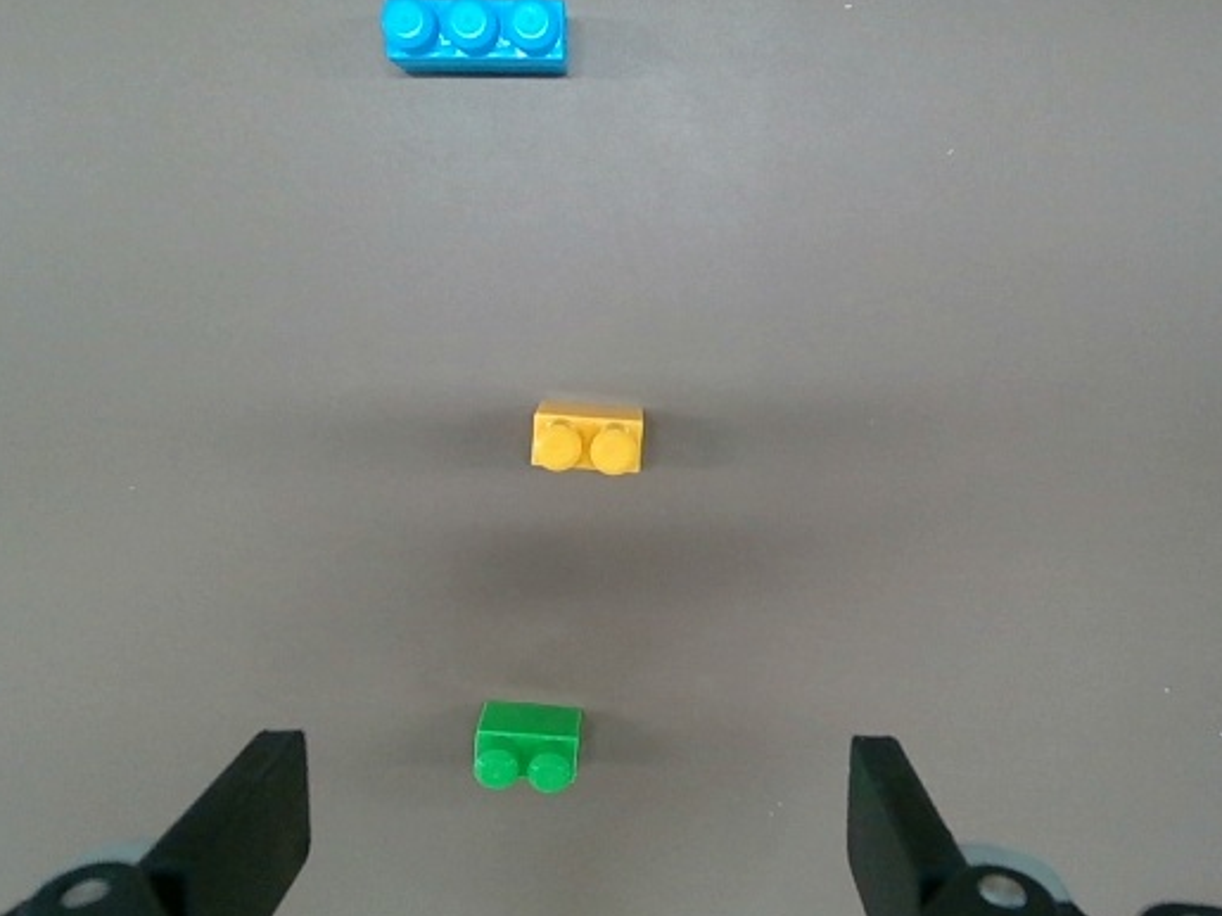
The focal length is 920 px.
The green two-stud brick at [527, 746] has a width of 6.6 centimeters.
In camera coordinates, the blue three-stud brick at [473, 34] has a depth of 47.7 centimeters.
